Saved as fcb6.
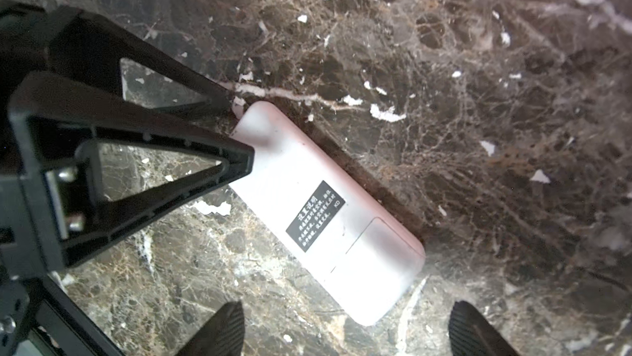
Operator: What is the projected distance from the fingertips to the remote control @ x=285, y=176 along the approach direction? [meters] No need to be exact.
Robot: 0.08m
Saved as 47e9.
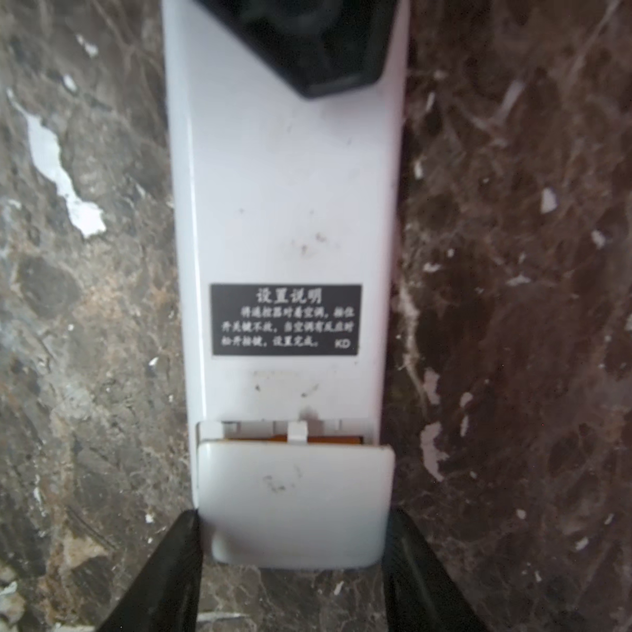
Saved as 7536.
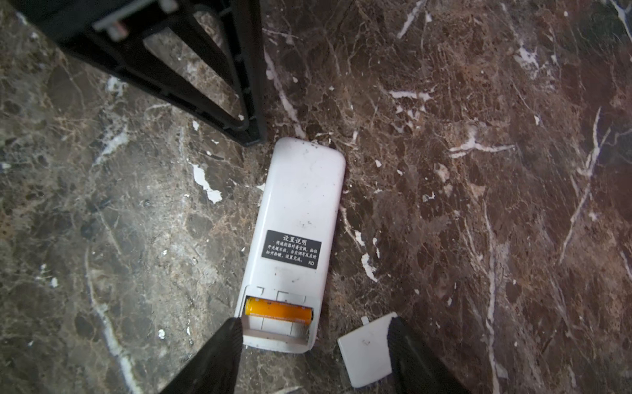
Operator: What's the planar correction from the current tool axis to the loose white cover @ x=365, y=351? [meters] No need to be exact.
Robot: right 0.04m and down 0.07m
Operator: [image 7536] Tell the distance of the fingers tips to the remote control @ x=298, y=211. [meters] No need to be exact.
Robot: 0.07m
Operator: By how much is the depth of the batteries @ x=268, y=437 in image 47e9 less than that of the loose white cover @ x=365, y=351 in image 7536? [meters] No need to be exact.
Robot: 0.06m
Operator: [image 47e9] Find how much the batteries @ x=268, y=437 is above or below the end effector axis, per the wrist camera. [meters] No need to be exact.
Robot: up 0.02m
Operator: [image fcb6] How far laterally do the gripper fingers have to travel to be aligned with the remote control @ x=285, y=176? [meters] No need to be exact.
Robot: left 0.03m
